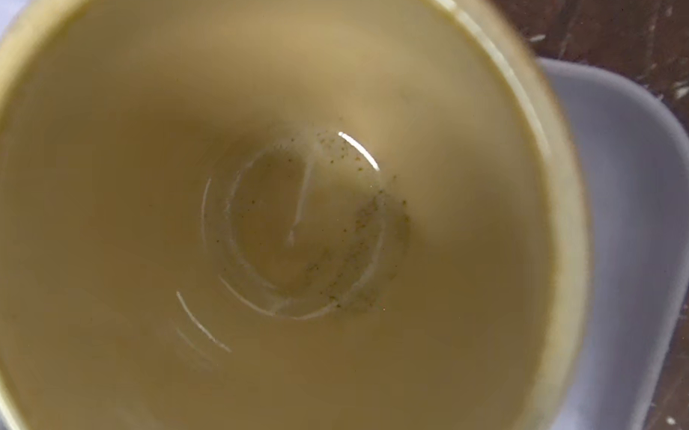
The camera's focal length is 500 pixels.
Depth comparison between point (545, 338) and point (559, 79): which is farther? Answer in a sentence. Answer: That would be point (559, 79).
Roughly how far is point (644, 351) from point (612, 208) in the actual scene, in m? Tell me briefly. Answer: Approximately 0.035 metres.
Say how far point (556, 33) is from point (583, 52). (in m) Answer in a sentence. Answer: It comes to 0.009 metres.
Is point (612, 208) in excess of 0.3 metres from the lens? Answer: No
